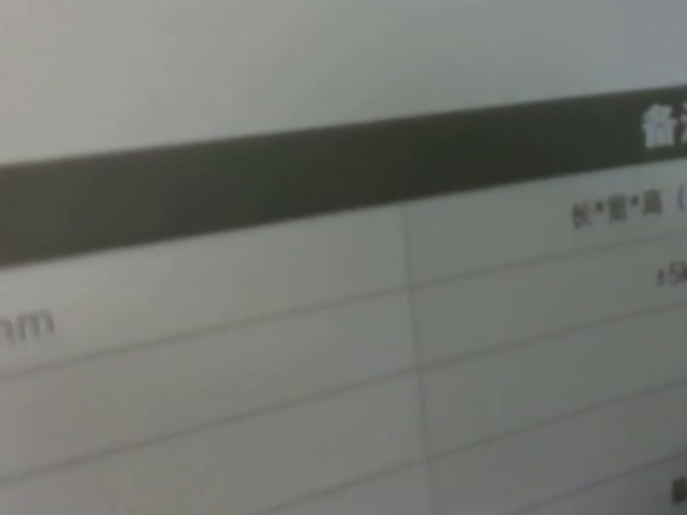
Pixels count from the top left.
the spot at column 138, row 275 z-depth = 8.2 centimeters
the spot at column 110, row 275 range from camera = 8.2 centimeters
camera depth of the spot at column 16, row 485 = 8.0 centimeters
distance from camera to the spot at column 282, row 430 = 8.8 centimeters
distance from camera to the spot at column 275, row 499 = 8.9 centimeters
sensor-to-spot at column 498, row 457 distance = 9.9 centimeters
